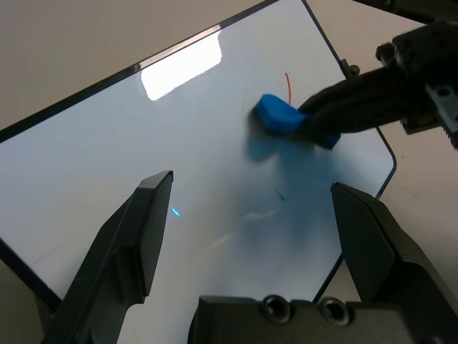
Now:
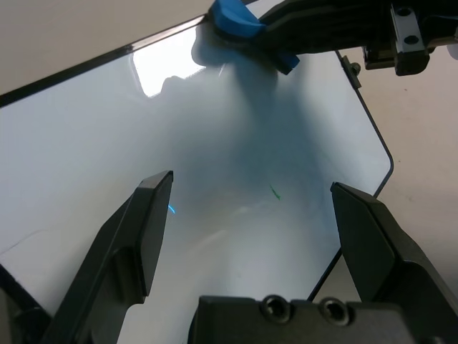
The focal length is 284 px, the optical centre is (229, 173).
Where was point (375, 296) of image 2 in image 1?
on the gripper
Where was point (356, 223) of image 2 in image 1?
on the gripper
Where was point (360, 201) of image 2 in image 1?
on the gripper
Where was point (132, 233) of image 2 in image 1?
on the gripper
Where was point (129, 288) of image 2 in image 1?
on the gripper
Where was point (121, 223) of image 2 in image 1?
on the gripper
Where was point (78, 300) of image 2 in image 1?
on the gripper
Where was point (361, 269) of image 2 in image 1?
on the gripper
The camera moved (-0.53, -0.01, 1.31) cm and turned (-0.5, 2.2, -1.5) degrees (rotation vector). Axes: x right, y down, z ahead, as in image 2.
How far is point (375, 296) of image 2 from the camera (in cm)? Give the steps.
In image 1: it moves with the camera, so can't triangulate
Estimated depth ≈ 8.8 cm
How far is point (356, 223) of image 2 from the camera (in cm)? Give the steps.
In image 1: it moves with the camera, so can't triangulate
Estimated depth ≈ 10.3 cm
